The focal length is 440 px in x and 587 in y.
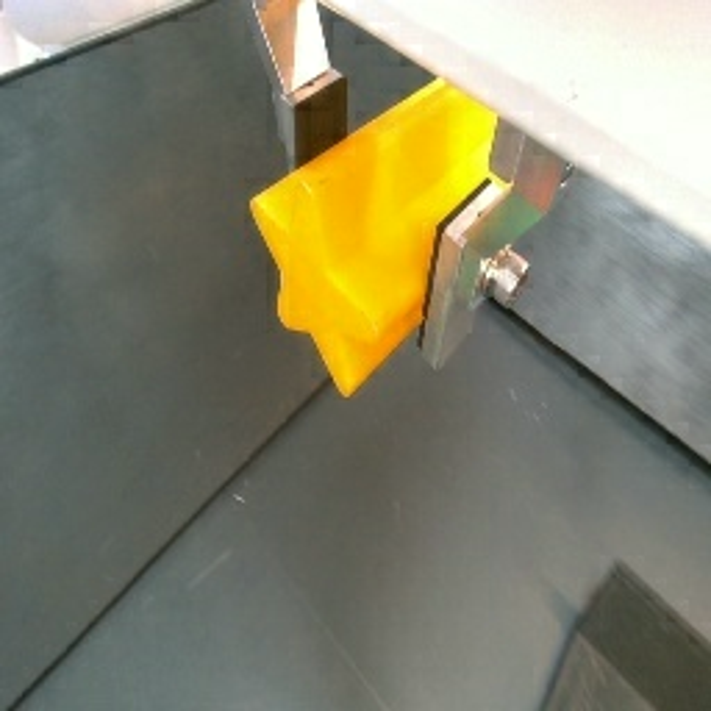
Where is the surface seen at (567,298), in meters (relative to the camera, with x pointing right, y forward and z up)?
(0.183, 0.358, 0.037)

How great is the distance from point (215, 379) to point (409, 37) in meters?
0.237

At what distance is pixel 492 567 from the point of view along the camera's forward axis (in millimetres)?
279

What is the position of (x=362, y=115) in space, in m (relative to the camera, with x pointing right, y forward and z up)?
(0.012, 0.346, 0.146)

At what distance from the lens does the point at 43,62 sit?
9.28 inches

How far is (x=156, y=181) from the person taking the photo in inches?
10.35

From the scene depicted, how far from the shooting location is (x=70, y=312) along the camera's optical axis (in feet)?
0.784

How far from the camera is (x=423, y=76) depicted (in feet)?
1.256

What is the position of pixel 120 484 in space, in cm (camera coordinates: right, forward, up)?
(-13.3, 25.4, -5.6)

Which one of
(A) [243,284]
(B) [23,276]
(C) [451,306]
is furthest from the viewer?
(A) [243,284]

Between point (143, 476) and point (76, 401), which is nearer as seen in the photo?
point (76, 401)

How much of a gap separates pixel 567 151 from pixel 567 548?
27.6 cm

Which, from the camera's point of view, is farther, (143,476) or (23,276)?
(143,476)

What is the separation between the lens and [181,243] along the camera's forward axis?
0.272 m

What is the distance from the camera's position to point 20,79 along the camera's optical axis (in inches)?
8.89

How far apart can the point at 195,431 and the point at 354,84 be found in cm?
23.1

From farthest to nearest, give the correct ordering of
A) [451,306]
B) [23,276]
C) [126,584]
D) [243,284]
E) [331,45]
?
1. [331,45]
2. [243,284]
3. [126,584]
4. [23,276]
5. [451,306]

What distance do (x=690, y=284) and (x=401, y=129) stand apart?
0.303 m

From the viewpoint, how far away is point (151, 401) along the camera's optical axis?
263 millimetres

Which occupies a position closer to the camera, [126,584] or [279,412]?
[126,584]

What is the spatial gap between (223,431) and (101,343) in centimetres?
8.4

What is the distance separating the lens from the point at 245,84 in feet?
0.960

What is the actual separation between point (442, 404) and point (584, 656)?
15.0 centimetres
